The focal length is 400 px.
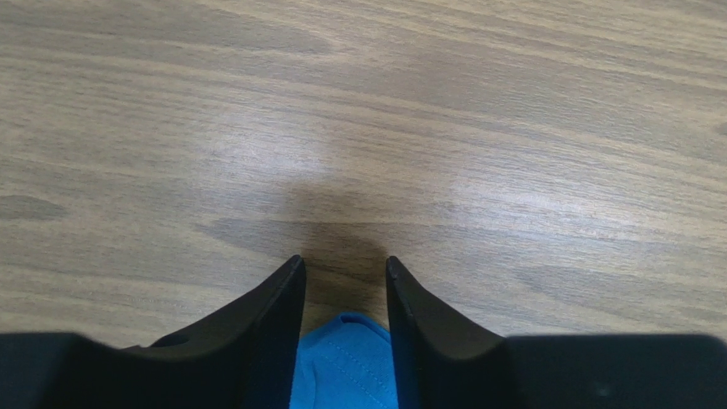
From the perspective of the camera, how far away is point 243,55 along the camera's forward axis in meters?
0.142

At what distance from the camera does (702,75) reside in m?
0.148

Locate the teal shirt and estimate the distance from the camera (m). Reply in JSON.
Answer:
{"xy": [344, 375], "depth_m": 0.156}

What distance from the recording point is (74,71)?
0.464 ft

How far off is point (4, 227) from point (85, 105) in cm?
5.7

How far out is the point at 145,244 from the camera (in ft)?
0.493

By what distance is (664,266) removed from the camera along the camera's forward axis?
0.517ft

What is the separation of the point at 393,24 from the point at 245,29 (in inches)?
2.04

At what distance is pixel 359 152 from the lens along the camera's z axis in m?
0.148

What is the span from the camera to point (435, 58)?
0.473ft

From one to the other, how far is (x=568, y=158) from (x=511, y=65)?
4.1 cm

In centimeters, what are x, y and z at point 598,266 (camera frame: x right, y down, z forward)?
(9.2, 2.5, 15.7)

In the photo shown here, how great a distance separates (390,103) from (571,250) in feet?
0.295

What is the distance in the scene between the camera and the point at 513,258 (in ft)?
0.510

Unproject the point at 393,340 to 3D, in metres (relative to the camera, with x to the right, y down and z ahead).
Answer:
(0.009, 0.040, 0.116)
